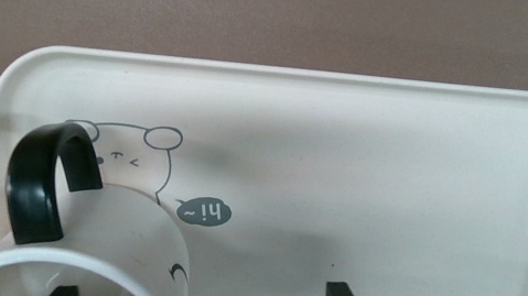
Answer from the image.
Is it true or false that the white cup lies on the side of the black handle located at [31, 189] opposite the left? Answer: true
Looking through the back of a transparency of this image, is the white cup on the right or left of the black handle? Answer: left
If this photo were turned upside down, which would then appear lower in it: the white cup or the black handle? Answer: the black handle
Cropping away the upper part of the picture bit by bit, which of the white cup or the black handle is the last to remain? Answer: the white cup
